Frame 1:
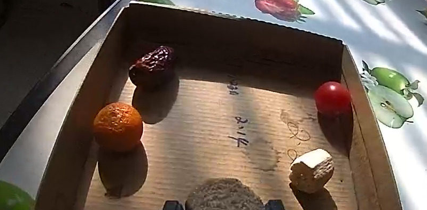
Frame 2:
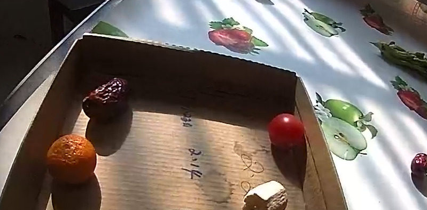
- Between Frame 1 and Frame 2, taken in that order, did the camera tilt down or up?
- Up.
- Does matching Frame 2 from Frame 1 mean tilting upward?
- Yes.
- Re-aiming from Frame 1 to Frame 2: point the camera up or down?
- Up.
